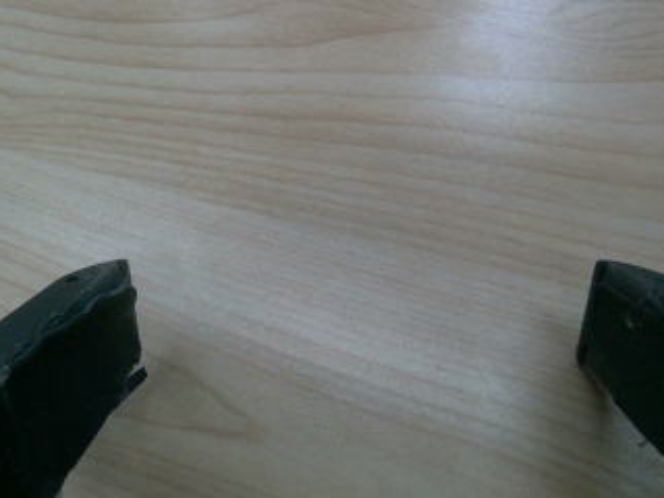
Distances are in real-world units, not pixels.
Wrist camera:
Next, the distance between the point at [162, 40] and the point at [218, 57]. A rough figure will do. Answer in a sentence.
Answer: The segment joining the point at [162, 40] and the point at [218, 57] has a length of 22 millimeters.
camera to the point at [559, 256] distance pls
A rough figure will do. Answer in a sentence.
Answer: The distance from the camera to the point at [559, 256] is 107 millimeters.
Which sits in front relative to the camera, the point at [162, 40] or the point at [366, 455]? Answer in a sentence.
Answer: Between the point at [162, 40] and the point at [366, 455], the one that comes first in depth is the point at [366, 455].
Depth estimate for the point at [445, 254], please. A rough figure will do. Answer in a sentence.
Answer: The point at [445, 254] appears at a camera distance of 108 millimeters.
How far is the point at [513, 428] from where the picture was taken? A rough figure will do. Answer in a sentence.
Answer: The z-distance from the camera to the point at [513, 428] is 90 millimeters.
What distance separates the point at [467, 443] from the camera? A rough figure will do. Answer in a sentence.
Answer: Measured from the camera, the point at [467, 443] is 89 millimeters away.
